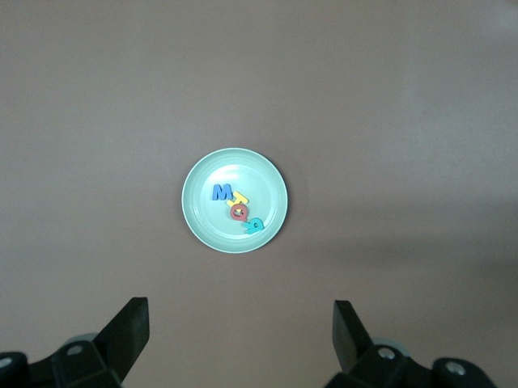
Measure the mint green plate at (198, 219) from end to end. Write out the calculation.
Real size ≈ 20.0 cm
Edges: (181, 200), (287, 200)
Size in the image = 287 − 181 = 106 px
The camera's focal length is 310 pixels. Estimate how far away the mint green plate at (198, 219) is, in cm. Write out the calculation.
Depth = focal length × real size / size in the image = 310 × 20.0 / 106 = 58.5 cm
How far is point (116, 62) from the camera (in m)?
0.603
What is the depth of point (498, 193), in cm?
59.7
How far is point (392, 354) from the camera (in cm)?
10.3
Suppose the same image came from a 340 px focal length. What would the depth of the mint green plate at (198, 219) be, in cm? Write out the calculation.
Depth = focal length × real size / size in the image = 340 × 20.0 / 106 = 64.2 cm
